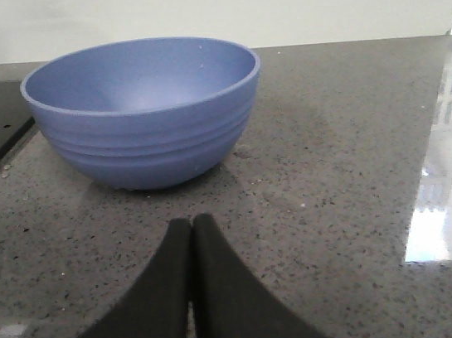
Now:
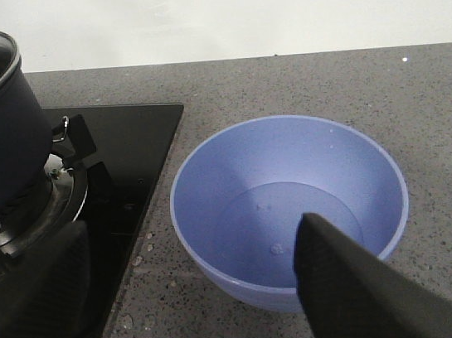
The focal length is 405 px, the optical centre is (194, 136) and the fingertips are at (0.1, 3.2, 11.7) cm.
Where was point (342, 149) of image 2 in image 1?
[212, 66]
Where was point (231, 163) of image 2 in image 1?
[99, 84]
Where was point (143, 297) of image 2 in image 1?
out of view
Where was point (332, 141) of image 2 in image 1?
[202, 59]
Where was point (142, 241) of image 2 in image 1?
out of view
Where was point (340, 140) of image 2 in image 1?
[210, 57]
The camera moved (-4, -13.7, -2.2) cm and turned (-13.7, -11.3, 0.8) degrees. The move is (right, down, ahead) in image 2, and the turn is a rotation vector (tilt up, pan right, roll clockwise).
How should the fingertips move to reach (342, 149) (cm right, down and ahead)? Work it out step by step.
Same point in image 1: (212, 66)
Lens distortion: small
Corrected for the turn = (212, 66) rotated by (13.7, 11.3, -0.8) degrees = (297, -45)
Disparity in y = -45 - 149 = -194 px
Pixels from centre = -45 - 136 = -181 px
Depth = (focal length × move down - pixels from centre × move ahead) / disparity = (405 × (-13.7) - (-181) × (-2.2)) / (-194) = (-5548.5 - 398.2) / (-194) = -5946.7 / (-194) = 30.7 cm
Right of the camera = (x - centre x) × depth / focal length = (342 - 194) × 30.7 / 405 = 11.2 cm
Down from the camera = (y - centre y) × depth / focal length = (149 - 136) × 30.7 / 405 = 1.0 cm
Offset = (right, down, depth) - fingertips = (11.2, 1.0, 30.7) - (0.1, 3.2, 11.7) = (11.1, -2.2, 19.0) cm
Between the fingers? no
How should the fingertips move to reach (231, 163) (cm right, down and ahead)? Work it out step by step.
Same point in image 1: (99, 84)
Lens distortion: small
Corrected for the turn = (99, 84) rotated by (13.7, 11.3, -0.8) degrees = (176, -16)
Disparity in y = -16 - 163 = -179 px
Pixels from centre = -16 - 136 = -152 px
Depth = (focal length × move down - pixels from centre × move ahead) / disparity = (405 × (-13.7) - (-152) × (-2.2)) / (-179) = (-5548.5 - 334.4) / (-179) = -5882.9 / (-179) = 32.9 cm
Right of the camera = (x - centre x) × depth / focal length = (231 - 194) × 32.9 / 405 = 3.0 cm
Down from the camera = (y - centre y) × depth / focal length = (163 - 136) × 32.9 / 405 = 2.2 cm
Offset = (right, down, depth) - fingertips = (3.0, 2.2, 32.9) - (0.1, 3.2, 11.7) = (2.9, -1.0, 21.2) cm
Between the fingers? no
